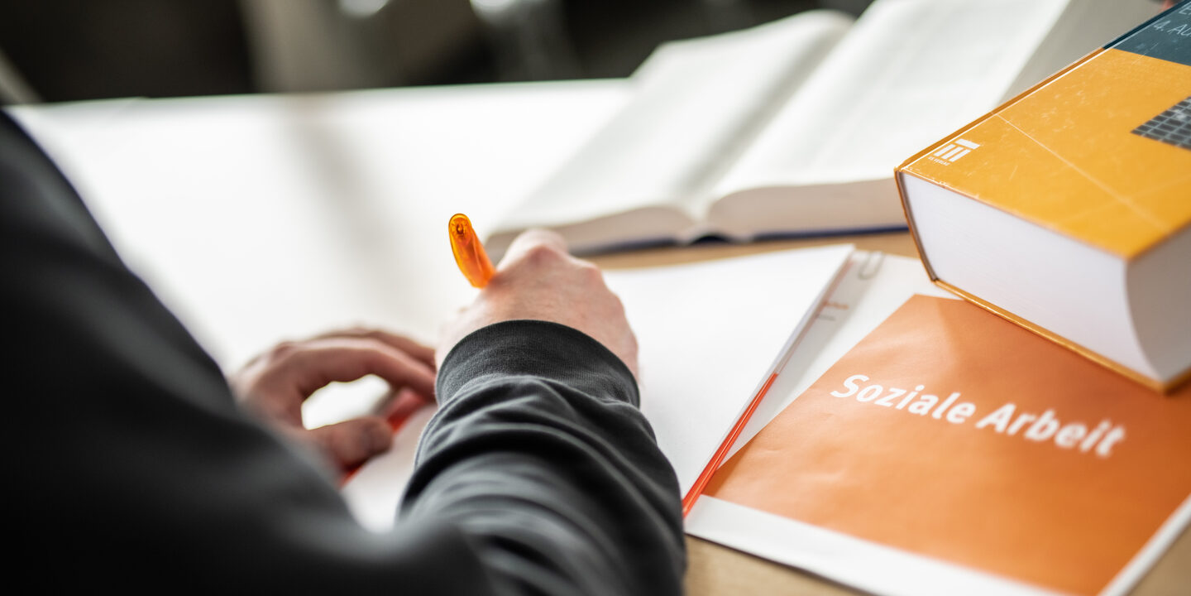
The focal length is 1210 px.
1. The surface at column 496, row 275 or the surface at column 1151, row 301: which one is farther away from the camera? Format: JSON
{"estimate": "surface at column 496, row 275"}
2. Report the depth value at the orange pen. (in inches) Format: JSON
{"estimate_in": 25.0}
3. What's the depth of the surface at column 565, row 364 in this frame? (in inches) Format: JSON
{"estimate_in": 22.3}
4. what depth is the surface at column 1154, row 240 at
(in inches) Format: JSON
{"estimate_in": 18.7}
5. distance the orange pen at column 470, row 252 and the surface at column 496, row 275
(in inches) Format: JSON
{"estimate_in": 0.9}
